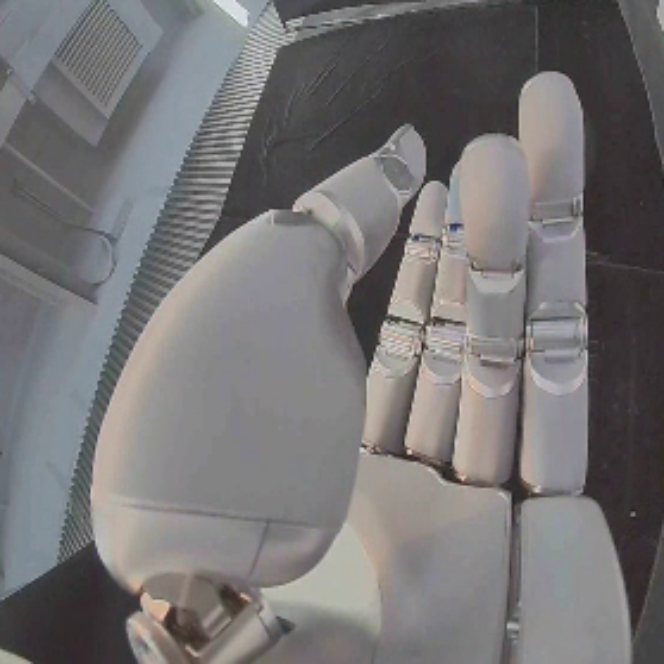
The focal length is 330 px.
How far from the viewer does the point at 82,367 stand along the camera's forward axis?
4.528ft

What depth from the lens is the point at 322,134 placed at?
980 millimetres

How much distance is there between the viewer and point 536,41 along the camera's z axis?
668 millimetres

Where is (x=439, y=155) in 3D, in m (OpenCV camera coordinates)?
(0.284, -0.366, 0.767)

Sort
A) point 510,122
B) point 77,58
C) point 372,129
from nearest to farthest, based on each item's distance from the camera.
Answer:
point 510,122 < point 372,129 < point 77,58

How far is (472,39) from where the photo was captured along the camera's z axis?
771 millimetres

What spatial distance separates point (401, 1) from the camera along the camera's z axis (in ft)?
2.92

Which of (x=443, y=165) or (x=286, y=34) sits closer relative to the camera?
(x=443, y=165)

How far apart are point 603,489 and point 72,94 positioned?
94.44 inches

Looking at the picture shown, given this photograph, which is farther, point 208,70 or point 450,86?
point 208,70

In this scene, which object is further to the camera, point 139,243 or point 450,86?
point 139,243

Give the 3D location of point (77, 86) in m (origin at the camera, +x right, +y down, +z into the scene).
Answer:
(-1.379, -0.974, 1.186)

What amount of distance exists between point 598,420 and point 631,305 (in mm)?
211

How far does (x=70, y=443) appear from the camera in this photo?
1.34 metres

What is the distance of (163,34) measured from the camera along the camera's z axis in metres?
1.46

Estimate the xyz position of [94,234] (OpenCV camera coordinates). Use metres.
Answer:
(-1.307, -0.377, 1.455)

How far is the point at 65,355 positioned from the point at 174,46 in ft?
5.17

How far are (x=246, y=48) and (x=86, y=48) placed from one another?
2.940 ft

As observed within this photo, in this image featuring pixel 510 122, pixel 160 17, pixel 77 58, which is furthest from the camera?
pixel 160 17

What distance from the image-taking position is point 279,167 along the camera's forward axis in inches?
41.13

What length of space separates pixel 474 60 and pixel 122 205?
1693mm

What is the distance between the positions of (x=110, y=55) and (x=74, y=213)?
0.73 m

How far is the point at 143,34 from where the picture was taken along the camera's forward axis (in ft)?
4.40
